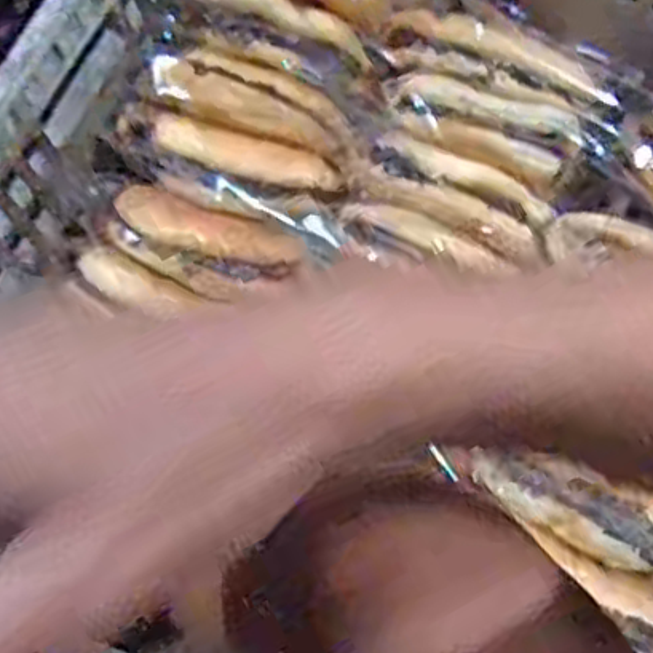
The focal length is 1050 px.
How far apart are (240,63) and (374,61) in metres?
0.10

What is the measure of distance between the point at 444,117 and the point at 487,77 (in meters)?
0.04

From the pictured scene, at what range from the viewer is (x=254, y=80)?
0.72 metres

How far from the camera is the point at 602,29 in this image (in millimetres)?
709

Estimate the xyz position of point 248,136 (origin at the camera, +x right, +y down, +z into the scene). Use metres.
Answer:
(-0.051, -0.126, 0.703)

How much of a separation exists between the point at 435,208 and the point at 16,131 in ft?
0.86

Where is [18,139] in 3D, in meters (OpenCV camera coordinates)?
(-0.189, -0.115, 0.662)

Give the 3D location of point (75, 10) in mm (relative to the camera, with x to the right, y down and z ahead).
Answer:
(-155, -196, 670)

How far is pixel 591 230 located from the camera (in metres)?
0.68

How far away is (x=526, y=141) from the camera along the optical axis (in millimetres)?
700

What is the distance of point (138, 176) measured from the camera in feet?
2.32

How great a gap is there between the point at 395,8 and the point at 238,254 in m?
0.21

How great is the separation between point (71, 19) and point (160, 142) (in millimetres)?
90

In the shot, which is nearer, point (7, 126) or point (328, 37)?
point (7, 126)

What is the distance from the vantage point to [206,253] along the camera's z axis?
0.68 m

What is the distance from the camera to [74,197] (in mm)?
724

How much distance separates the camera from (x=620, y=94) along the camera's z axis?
2.367ft

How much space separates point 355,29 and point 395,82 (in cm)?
6.2

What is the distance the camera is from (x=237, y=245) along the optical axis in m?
0.68
